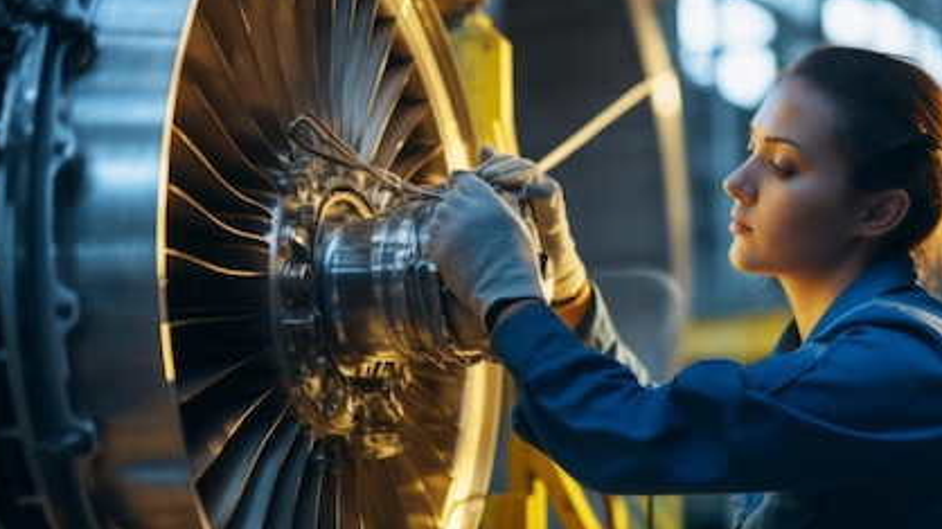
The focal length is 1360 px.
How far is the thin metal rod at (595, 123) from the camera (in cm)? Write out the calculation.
Endpoints: (539, 166), (656, 78)
Real span ≈ 22.9 cm
Span in pixels = √((656 - 539)² + (166 - 78)²) = 146 px
Depth = focal length × real span / span in pixels = 1360 × 22.9 / 146 = 213.3 cm
